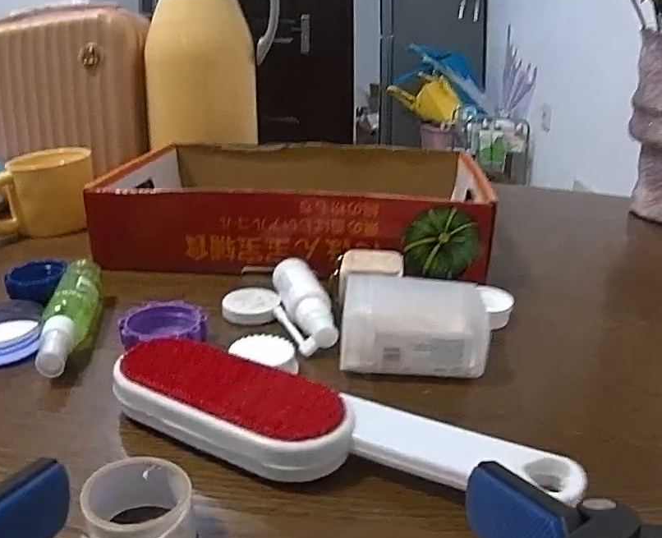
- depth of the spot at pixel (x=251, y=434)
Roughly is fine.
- About 10 inches from the camera.
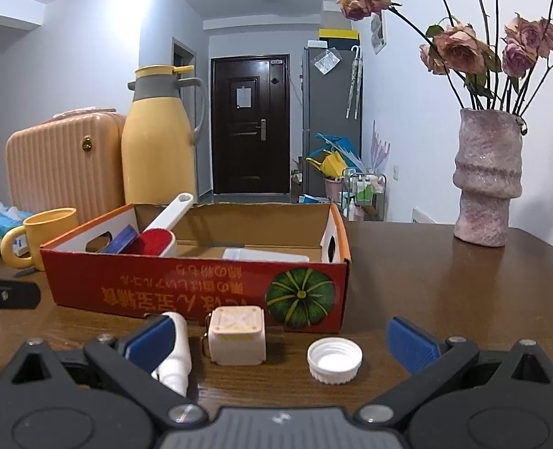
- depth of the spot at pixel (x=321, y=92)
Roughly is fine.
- About 112 inches from the camera.
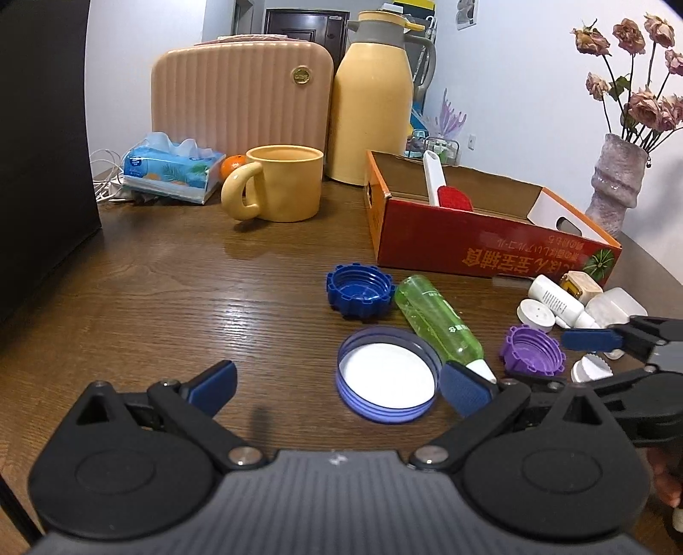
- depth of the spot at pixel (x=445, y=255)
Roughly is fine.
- About 12 inches from the camera.
